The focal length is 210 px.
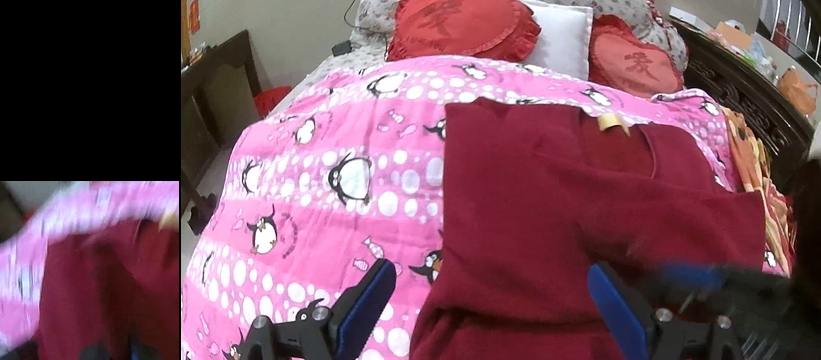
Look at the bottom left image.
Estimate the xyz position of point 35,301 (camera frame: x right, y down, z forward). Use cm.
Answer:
(-9.1, 5.2, 34.0)

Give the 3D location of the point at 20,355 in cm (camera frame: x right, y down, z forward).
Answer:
(-5.9, 6.9, 15.5)

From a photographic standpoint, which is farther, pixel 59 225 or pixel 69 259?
pixel 59 225

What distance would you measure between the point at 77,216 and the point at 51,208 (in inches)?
15.05

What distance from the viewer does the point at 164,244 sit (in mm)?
199

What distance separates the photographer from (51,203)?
892 millimetres

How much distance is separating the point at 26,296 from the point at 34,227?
333mm

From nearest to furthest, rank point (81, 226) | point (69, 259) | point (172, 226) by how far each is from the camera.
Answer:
point (172, 226)
point (69, 259)
point (81, 226)

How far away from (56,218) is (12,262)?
14.0 centimetres

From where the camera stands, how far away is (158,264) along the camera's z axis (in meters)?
0.196

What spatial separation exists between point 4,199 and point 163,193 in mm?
1746

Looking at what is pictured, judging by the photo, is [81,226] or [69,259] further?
[81,226]

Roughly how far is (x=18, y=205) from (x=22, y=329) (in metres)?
1.758

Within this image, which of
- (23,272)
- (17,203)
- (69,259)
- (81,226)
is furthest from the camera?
(17,203)

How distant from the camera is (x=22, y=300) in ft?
1.204

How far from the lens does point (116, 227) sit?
26.5 cm

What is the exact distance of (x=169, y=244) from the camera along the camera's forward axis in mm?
196

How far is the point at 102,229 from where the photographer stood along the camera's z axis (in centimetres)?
28.0

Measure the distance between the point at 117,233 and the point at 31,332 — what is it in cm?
20.5

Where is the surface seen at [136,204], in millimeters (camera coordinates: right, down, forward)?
(76, -111, 329)

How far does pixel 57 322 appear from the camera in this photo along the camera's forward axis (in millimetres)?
234

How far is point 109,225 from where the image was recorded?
0.904ft

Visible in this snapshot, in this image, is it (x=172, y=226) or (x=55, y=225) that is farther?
(x=55, y=225)
